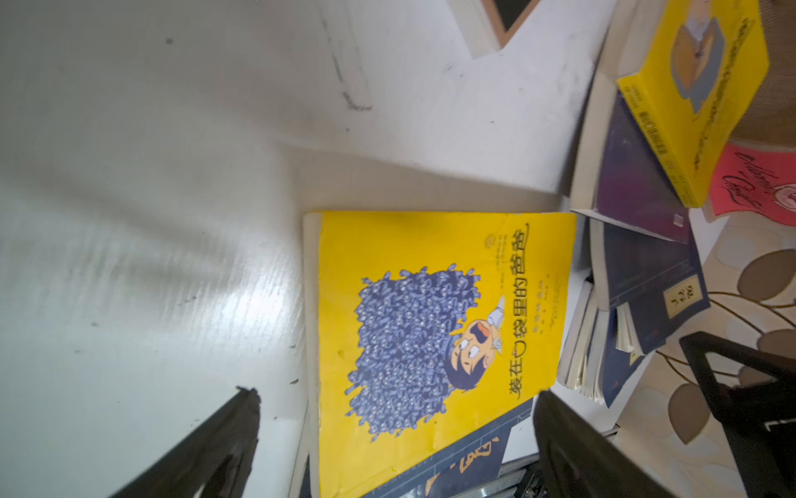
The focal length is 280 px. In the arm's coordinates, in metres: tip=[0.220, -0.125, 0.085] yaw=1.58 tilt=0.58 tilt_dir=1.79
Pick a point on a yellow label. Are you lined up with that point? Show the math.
Yellow label: at (684, 294)
Where the gripper would land: (349, 338)
Gap right in the image ~ 0.424 m
Gap up in the image ~ -0.092 m (as if seen from straight overhead; perspective puts the point's pixel above the landing spot)
Image right, in the arm's axes = (cos(yaw), sin(yaw)) = (cos(1.58), sin(1.58)) = (-0.009, 1.000)
Image up, in the arm's axes = (-sin(yaw), cos(yaw)) = (-1.000, -0.009)
Move = gap right * image right + gap up * image up = 0.424 * (-0.009, 1.000) + (-0.092) * (-1.000, -0.009) = (0.088, 0.425) m
Target = tip + move = (0.220, -0.125) + (0.088, 0.425) = (0.308, 0.300) m
Distance to move = sqrt(0.088**2 + 0.425**2) = 0.434 m
Lined up (within 0.02 m)? 0.434 >= 0.02, so no
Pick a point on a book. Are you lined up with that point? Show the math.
Book: at (692, 69)
Where the gripper would land: (349, 338)
Gap right in the image ~ 0.286 m
Gap up in the image ~ 0.125 m
Image right, in the arm's axes = (cos(yaw), sin(yaw)) = (cos(1.58), sin(1.58)) = (-0.009, 1.000)
Image up, in the arm's axes = (-sin(yaw), cos(yaw)) = (-1.000, -0.009)
Move = gap right * image right + gap up * image up = 0.286 * (-0.009, 1.000) + 0.125 * (-1.000, -0.009) = (-0.128, 0.285) m
Target = tip + move = (0.220, -0.125) + (-0.128, 0.285) = (0.092, 0.160) m
Distance to move = sqrt((-0.128)**2 + 0.285**2) = 0.312 m
Lined up (within 0.02 m)? 0.312 >= 0.02, so no
